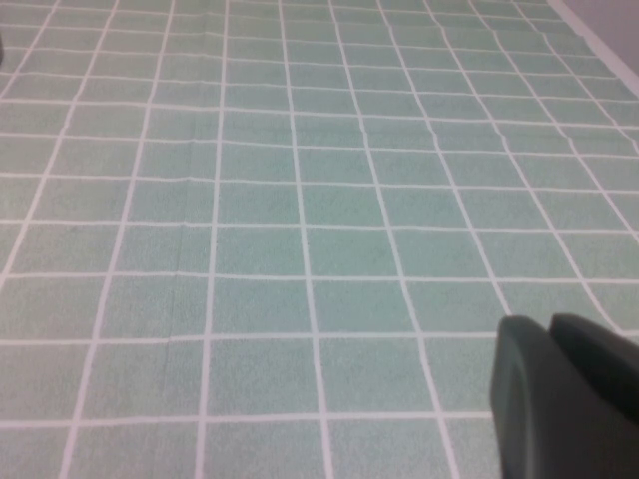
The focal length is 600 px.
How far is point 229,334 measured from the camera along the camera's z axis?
0.881ft

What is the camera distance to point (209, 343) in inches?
10.38

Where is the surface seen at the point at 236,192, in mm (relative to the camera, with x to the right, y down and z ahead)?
(-47, -35, 346)

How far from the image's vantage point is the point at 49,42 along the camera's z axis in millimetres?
466

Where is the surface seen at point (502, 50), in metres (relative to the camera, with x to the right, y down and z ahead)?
(0.160, -0.175, 0.528)

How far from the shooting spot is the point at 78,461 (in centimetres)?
22.0

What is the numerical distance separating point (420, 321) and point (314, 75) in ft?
0.818

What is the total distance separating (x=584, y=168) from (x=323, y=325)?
0.739 feet

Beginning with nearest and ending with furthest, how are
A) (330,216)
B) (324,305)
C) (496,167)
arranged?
1. (324,305)
2. (330,216)
3. (496,167)

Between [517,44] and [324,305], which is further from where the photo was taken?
[517,44]

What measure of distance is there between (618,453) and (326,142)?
335 mm

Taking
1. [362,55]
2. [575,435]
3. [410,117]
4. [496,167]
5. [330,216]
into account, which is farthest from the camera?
[362,55]

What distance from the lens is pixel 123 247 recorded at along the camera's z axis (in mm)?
305

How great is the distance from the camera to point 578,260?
32.6 centimetres

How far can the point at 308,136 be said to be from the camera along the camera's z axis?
39.7 cm

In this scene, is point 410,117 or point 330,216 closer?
point 330,216

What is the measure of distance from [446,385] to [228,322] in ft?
0.327

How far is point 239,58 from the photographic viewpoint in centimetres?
47.2

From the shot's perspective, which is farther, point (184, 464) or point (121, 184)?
point (121, 184)

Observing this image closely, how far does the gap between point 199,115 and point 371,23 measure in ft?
0.729

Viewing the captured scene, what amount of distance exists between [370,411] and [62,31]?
0.404m

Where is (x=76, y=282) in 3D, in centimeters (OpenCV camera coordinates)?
(-11.3, 1.4, 28.5)

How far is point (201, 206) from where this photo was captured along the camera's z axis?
33.5 centimetres
